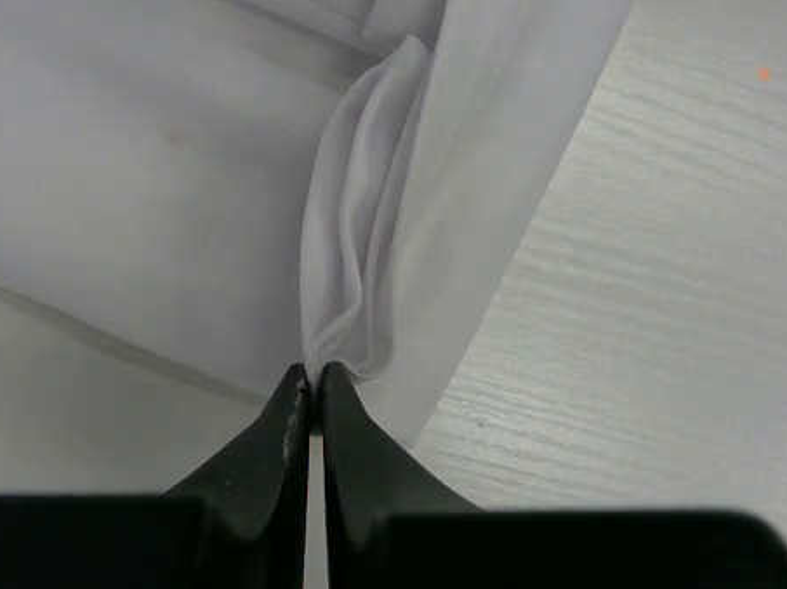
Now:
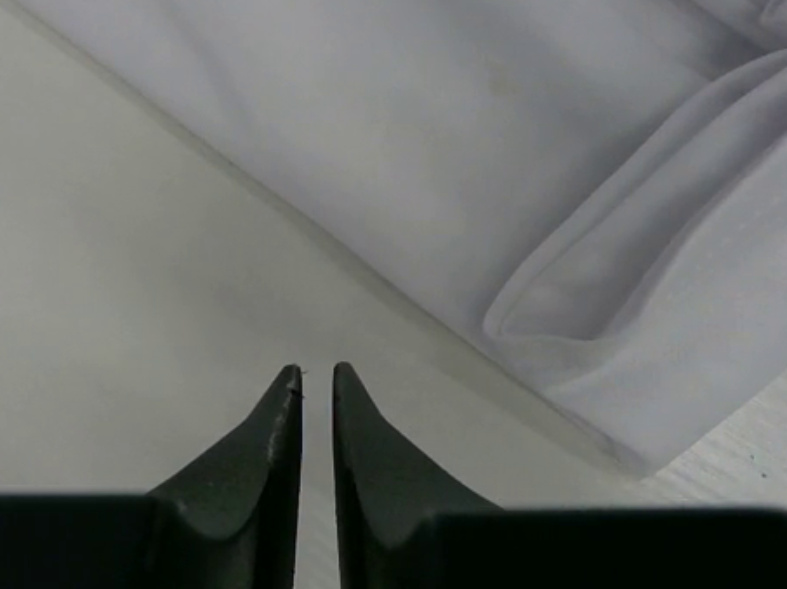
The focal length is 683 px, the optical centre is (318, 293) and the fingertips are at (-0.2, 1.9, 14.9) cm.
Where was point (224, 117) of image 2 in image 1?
out of view
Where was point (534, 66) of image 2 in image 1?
[197, 113]
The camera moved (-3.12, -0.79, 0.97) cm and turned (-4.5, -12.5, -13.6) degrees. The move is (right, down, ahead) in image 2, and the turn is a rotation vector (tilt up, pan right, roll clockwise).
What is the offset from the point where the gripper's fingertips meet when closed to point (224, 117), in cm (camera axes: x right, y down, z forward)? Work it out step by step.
In image 1: out of view, so can't triangulate
Estimated depth ≈ 17.8 cm
Right of the camera = (x − centre x) × depth / focal length = (224 − 318) × 17.8 / 683 = -2.4 cm
Down from the camera = (y − centre y) × depth / focal length = (117 − 293) × 17.8 / 683 = -4.6 cm
From the fingertips = (right, down, depth) − fingertips = (-2.4, -4.6, 17.8) − (-0.2, 1.9, 14.9) = (-2.2, -6.5, 2.9) cm
Between the fingers? no
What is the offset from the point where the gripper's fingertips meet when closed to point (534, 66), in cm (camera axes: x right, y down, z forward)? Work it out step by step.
In image 1: (197, 113)
Lens distortion: small
Without the rotation = (197, 113) rotated by (4.5, 12.5, 13.6) degrees = (398, 50)
Shift in x = 398 − 534 = -136 px
Pixels from centre = 398 − 318 = 80 px
Depth = (focal length × move right − pixels from centre × move ahead) / shift = (683 × (-3.12) − 80 × 0.97) / (-136) = (-2130.96 − 77.6) / (-136) = -2208.56 / (-136) = 16.2 cm
Right of the camera = (x − centre x) × depth / focal length = (534 − 318) × 16.2 / 683 = 5.1 cm
Down from the camera = (y − centre y) × depth / focal length = (66 − 293) × 16.2 / 683 = -5.4 cm
From the fingertips = (right, down, depth) − fingertips = (5.1, -5.4, 16.2) − (-0.2, 1.9, 14.9) = (5.3, -7.3, 1.3) cm
Between the fingers? no
